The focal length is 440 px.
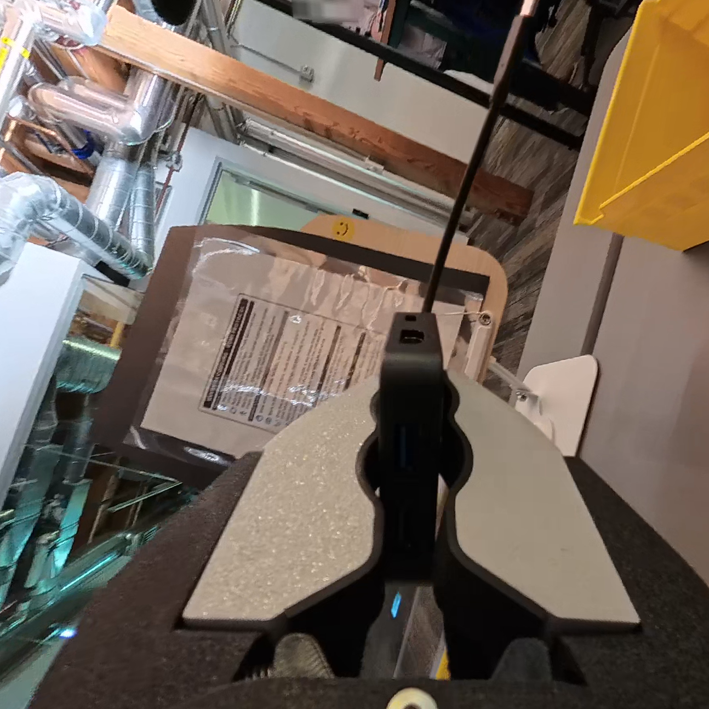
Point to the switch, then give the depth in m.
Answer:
[407, 428], 0.092 m

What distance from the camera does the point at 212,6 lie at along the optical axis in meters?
3.598

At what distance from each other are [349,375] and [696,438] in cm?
30.2

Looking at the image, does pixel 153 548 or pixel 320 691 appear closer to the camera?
pixel 320 691

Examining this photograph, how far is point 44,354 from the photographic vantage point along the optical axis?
8.755 feet

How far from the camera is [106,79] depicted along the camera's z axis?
3410mm

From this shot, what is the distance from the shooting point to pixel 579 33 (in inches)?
128.02

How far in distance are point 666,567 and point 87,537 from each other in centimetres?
608.7

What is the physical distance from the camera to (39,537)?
12.386ft

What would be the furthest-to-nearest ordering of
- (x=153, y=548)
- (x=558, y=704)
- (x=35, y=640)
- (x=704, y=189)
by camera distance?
(x=35, y=640) > (x=704, y=189) > (x=153, y=548) > (x=558, y=704)

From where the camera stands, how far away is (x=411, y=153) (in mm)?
3020

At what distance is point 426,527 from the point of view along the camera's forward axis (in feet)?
0.319

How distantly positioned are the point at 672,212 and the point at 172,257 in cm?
54.7

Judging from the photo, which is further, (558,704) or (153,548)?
(153,548)

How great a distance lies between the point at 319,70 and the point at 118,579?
5.865 metres

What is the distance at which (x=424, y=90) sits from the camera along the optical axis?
5183mm

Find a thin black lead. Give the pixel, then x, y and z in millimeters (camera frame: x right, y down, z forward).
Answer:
(473, 167), at (42, -62, 154)

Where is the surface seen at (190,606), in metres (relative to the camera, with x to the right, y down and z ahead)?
(-0.023, 0.037, 0.064)

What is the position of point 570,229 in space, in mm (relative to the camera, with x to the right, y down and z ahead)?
(313, -174, 619)
